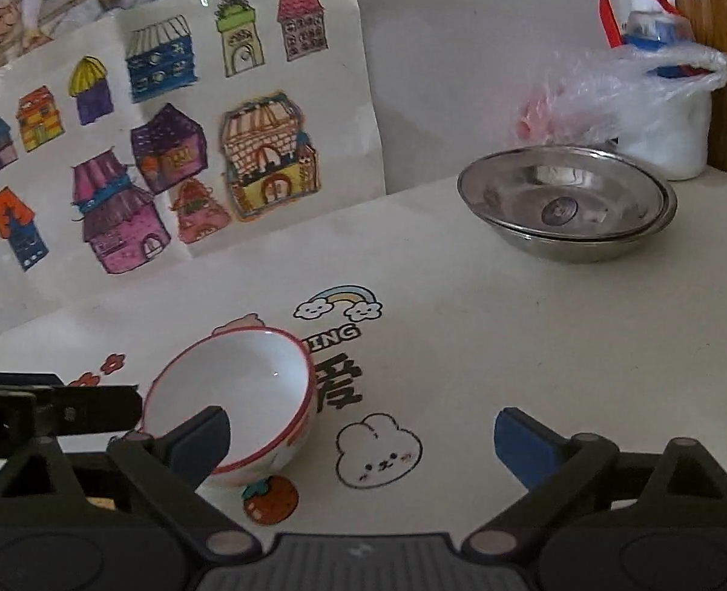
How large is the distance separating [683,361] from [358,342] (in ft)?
0.616

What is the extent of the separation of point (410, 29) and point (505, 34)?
0.100 meters

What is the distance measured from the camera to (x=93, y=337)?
0.317 metres

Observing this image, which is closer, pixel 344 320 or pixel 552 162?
pixel 344 320

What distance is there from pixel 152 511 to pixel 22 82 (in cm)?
37.6

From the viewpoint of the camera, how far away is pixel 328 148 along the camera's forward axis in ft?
1.230

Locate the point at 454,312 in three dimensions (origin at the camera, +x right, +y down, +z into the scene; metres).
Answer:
(0.055, 0.010, 0.267)

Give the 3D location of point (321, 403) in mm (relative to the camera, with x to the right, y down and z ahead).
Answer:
(-22, 56, 229)

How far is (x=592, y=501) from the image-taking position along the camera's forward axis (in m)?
0.066

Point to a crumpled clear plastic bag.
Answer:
(629, 89)

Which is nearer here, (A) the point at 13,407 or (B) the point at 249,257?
(A) the point at 13,407

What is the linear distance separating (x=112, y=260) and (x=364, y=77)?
0.916ft

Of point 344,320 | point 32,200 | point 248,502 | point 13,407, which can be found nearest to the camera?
point 13,407

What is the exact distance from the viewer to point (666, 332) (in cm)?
21.3

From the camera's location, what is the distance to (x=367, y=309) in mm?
285

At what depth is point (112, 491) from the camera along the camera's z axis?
0.069 m

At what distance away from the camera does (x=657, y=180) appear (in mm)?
286

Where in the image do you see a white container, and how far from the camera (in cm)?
(671, 138), 31.5 cm

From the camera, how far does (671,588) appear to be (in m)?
0.038
